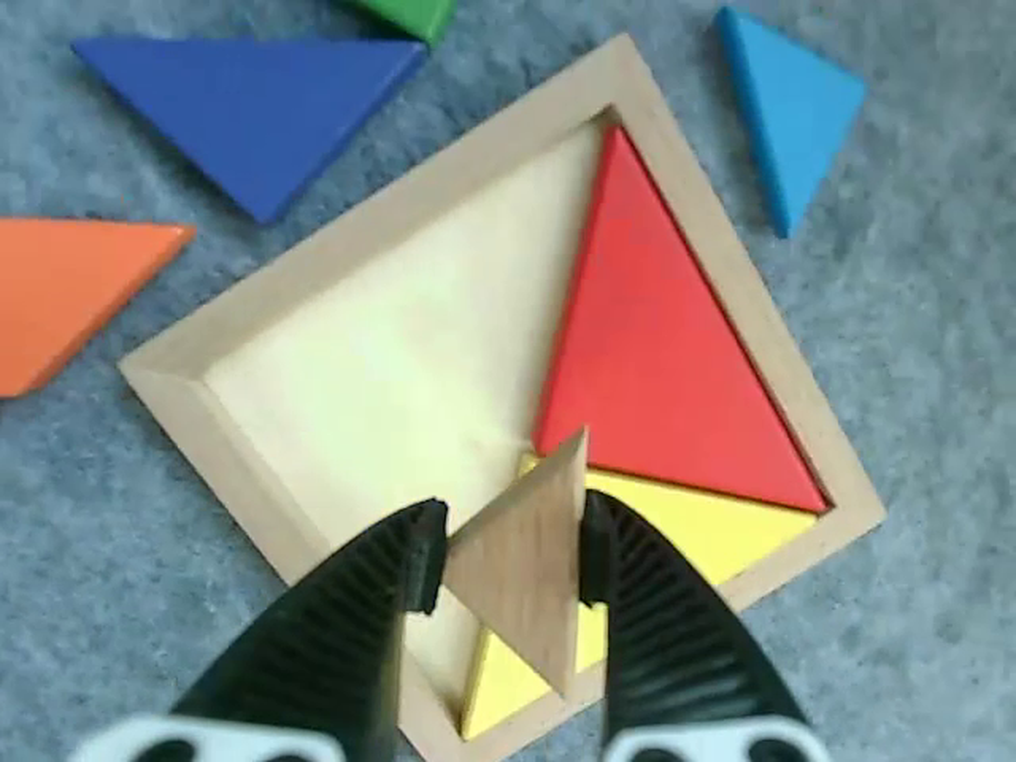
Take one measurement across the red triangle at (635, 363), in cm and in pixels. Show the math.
True size ≈ 4.5 cm
Edge pixels: (535, 419), (722, 316)
Size in the image = √((722 − 535)² + (419 − 316)²) = 213 px
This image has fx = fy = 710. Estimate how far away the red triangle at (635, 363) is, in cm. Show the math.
Depth = focal length × true size ÷ size in the image = 710 × 4.5 ÷ 213 = 15.0 cm
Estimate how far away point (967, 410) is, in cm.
17.2
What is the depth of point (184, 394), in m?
0.145
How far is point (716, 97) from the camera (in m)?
0.153
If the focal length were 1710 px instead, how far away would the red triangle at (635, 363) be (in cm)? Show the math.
Depth = focal length × true size ÷ size in the image = 1710 × 4.5 ÷ 213 = 36.1 cm
